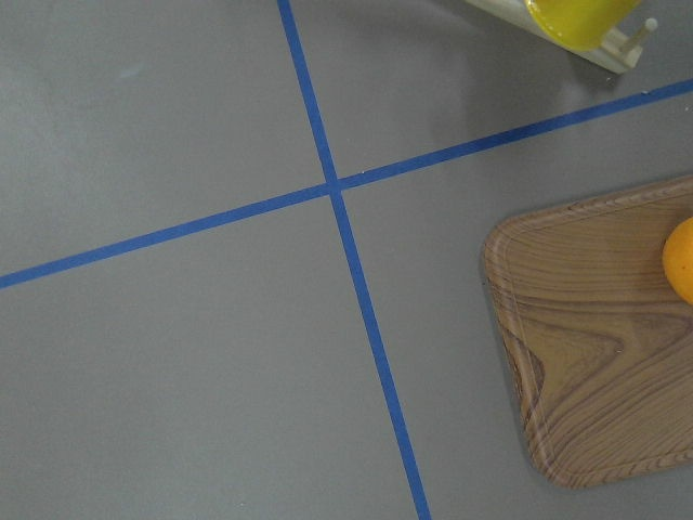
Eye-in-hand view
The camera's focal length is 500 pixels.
From the viewpoint of this shot, is the point at (x=527, y=115) under 7.3 inches away?
=> no
Looking at this photo, what's the depth of the point at (x=540, y=401)? Tell me briefly.
=> Close to 15.5 inches.
How far is the point at (x=632, y=85) from where the picture was taken? Tell me briefly.
=> The camera is 16.2 inches from the point at (x=632, y=85).
Can you tell how far the point at (x=341, y=388) is from the camera? Tell me briefly.
=> 16.4 inches or so.
For this image, determine the depth of the point at (x=286, y=126). Tell me briefly.
=> Around 16.7 inches.
